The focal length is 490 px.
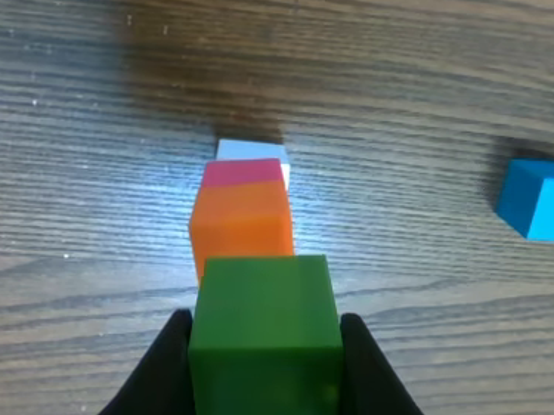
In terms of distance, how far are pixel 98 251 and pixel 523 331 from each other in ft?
0.663

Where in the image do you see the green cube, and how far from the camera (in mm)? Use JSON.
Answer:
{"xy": [263, 328], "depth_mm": 87}

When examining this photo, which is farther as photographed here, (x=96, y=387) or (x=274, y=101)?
(x=96, y=387)

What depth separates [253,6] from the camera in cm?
17.2

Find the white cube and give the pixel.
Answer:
(250,151)

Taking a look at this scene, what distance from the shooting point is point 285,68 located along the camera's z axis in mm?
181

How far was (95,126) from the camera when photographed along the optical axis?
184 millimetres

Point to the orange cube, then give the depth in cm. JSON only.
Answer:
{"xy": [243, 235], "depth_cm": 12.0}

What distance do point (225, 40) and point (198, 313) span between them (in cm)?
11.8

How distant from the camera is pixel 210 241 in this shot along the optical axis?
0.393 ft

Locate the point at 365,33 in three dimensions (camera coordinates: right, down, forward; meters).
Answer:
(0.033, -0.065, 0.178)

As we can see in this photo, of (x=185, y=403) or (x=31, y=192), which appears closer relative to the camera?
(x=185, y=403)

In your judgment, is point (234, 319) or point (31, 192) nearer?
point (234, 319)

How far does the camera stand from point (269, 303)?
0.093 m

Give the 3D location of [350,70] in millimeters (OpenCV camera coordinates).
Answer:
(28, -52, 183)

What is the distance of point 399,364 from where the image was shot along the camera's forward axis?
0.782 feet

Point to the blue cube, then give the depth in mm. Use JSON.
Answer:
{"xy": [553, 200], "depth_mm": 181}

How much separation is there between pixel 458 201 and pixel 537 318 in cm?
7.8

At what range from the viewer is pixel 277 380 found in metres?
0.085

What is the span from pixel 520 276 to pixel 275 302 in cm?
17.4

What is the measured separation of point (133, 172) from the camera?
0.630 feet
